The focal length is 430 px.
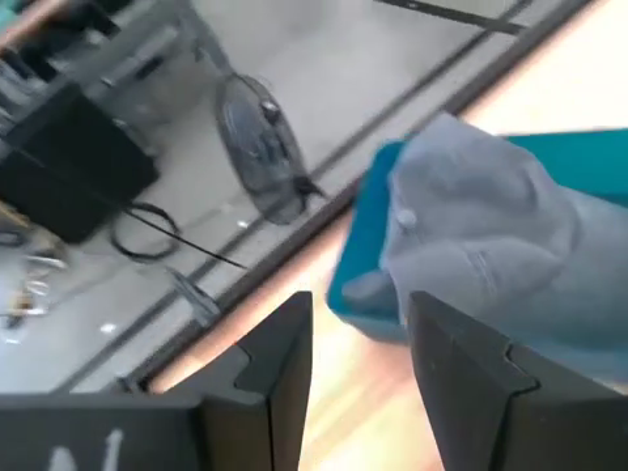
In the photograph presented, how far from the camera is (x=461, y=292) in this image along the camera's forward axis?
0.257m

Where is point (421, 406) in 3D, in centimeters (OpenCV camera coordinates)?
(8.5, 13.5, 32.9)

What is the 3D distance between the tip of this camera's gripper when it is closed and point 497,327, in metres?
0.217

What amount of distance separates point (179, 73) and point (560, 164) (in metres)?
3.059

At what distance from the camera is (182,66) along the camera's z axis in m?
3.014

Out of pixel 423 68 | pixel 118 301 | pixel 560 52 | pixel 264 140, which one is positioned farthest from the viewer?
pixel 423 68

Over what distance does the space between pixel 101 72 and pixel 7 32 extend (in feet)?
1.392

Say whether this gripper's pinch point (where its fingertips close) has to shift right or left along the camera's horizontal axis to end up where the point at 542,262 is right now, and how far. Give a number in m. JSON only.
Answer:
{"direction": "right", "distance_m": 0.132}

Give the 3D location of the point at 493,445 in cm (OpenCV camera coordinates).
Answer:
(2.7, 3.2, 6.2)

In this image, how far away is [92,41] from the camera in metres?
2.314

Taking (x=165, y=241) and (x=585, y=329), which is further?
(x=165, y=241)

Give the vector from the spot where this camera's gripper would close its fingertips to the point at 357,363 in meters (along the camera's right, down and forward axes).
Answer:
(0.026, 0.092, 0.262)

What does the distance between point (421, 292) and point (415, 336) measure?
12 mm

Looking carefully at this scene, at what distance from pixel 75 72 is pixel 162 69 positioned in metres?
0.625

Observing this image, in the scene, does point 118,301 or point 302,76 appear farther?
point 302,76

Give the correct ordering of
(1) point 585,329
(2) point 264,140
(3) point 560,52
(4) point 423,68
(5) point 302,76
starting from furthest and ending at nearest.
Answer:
(5) point 302,76 → (4) point 423,68 → (2) point 264,140 → (3) point 560,52 → (1) point 585,329

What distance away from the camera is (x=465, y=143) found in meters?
0.321

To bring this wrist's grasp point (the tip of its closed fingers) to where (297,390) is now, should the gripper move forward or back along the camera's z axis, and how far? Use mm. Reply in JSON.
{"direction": "back", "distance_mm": 28}

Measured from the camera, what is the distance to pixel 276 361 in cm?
6.9

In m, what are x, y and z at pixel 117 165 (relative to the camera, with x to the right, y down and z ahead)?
(-1.008, -0.358, 2.192)

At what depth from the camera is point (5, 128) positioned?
1.898m

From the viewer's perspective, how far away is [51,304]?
2072 millimetres

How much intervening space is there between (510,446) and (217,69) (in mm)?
3053

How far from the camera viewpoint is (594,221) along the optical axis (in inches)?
11.99

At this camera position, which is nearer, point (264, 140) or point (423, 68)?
point (264, 140)

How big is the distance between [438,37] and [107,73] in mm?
1809

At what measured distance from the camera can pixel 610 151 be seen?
1.094 feet
